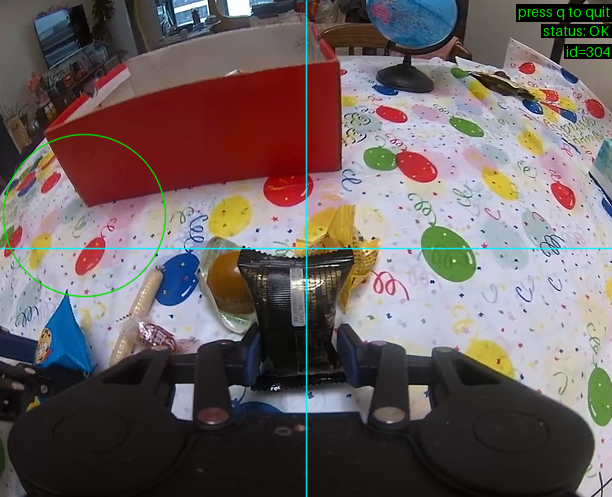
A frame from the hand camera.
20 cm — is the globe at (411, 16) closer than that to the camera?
No
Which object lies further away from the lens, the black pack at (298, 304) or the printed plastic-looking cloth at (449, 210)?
The printed plastic-looking cloth
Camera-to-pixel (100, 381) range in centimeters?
6.0 cm
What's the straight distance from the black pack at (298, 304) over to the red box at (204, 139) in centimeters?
17.3 cm
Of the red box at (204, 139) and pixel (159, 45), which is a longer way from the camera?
Pixel (159, 45)
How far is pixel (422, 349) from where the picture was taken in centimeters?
16.3 cm
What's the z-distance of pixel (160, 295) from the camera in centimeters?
19.6 cm
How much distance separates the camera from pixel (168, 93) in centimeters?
18.4 cm
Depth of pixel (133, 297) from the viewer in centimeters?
19.7 cm
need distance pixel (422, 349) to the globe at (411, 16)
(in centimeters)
39.7 cm
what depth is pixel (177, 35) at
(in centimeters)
253.5 cm
